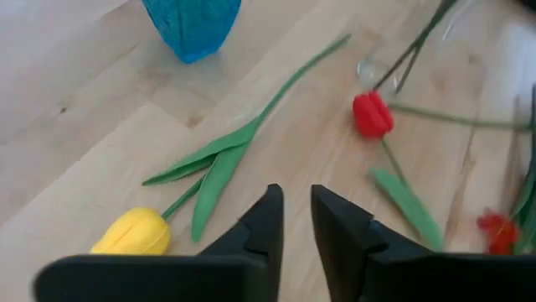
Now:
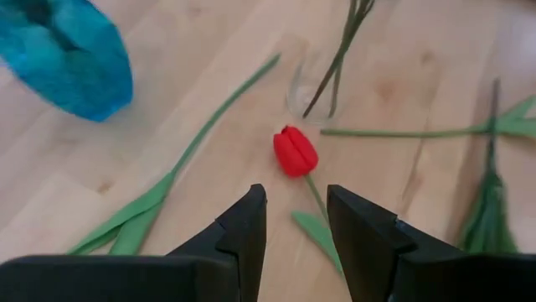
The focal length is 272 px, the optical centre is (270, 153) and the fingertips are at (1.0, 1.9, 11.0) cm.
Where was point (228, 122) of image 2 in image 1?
[305, 84]
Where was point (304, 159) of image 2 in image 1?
[385, 121]
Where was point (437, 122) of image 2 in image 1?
[484, 114]
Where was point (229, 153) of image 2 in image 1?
[308, 111]
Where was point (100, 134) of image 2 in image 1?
[188, 75]
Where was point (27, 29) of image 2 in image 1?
out of view
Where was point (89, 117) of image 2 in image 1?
[180, 57]
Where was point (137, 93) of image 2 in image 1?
[222, 46]
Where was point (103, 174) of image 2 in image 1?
[190, 110]
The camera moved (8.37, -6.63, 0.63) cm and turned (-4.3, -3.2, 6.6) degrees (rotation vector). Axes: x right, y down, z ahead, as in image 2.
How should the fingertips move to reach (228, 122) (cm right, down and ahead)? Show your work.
Match in image 1: (305, 84)
Lens distortion: small
Without the rotation = (305, 84) rotated by (4.3, 3.2, -6.6) degrees = (312, 57)
Shift in x = 312 - 228 = 84 px
Pixels from centre = 312 - 270 = 42 px
Depth = (focal length * move right - pixels from centre * move ahead) / shift = (272 * 8.37 - 42 * 0.63) / 84 = (2276.64 - 26.46) / 84 = 2250.18 / 84 = 26.8 cm
Right of the camera = (x - centre x) * depth / focal length = (228 - 270) * 26.8 / 272 = -4.1 cm
Down from the camera = (y - centre y) * depth / focal length = (122 - 153) * 26.8 / 272 = -3.1 cm
From the fingertips = (right, down, depth) - fingertips = (-4.1, -3.1, 26.8) - (1.0, 1.9, 11.0) = (-5.1, -5.0, 15.8) cm
Is that point where the fingertips would close? no
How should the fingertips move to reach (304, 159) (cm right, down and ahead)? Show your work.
Match in image 1: (385, 121)
Lens distortion: small
Without the rotation = (385, 121) rotated by (4.3, 3.2, -6.6) degrees = (399, 85)
Shift in x = 399 - 304 = 95 px
Pixels from centre = 399 - 270 = 129 px
Depth = (focal length * move right - pixels from centre * move ahead) / shift = (272 * 8.37 - 129 * 0.63) / 95 = (2276.64 - 81.27) / 95 = 2195.37 / 95 = 23.1 cm
Right of the camera = (x - centre x) * depth / focal length = (304 - 270) * 23.1 / 272 = 2.9 cm
Down from the camera = (y - centre y) * depth / focal length = (159 - 153) * 23.1 / 272 = 0.5 cm
From the fingertips = (right, down, depth) - fingertips = (2.9, 0.5, 23.1) - (1.0, 1.9, 11.0) = (1.9, -1.4, 12.1) cm
Is that point where the fingertips would close? no
